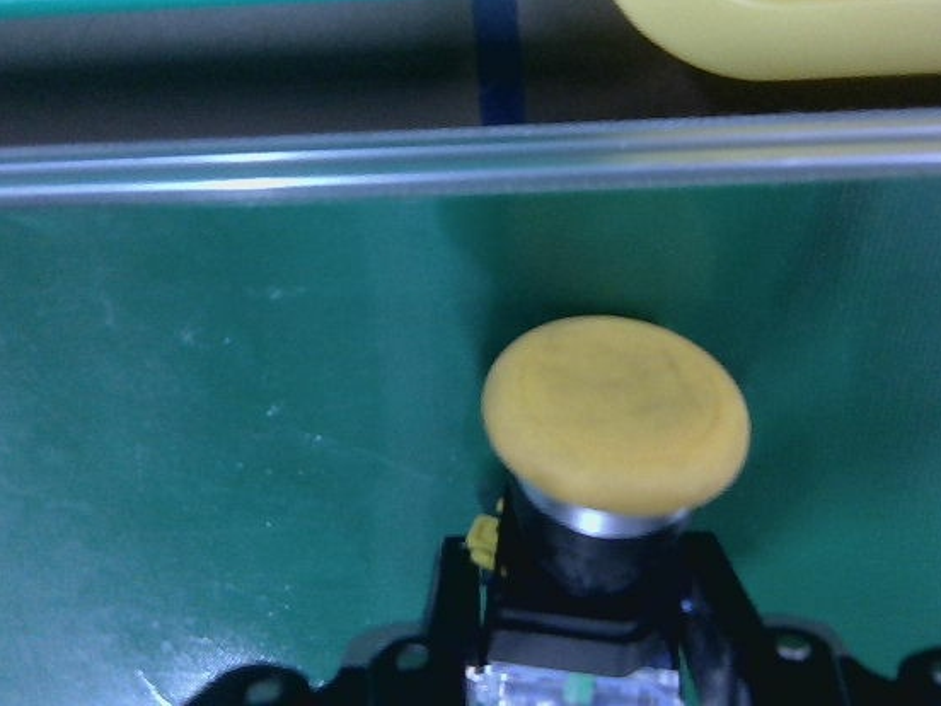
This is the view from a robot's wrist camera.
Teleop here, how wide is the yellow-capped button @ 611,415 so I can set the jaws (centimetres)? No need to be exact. 4 centimetres
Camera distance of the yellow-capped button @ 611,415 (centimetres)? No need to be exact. 12 centimetres
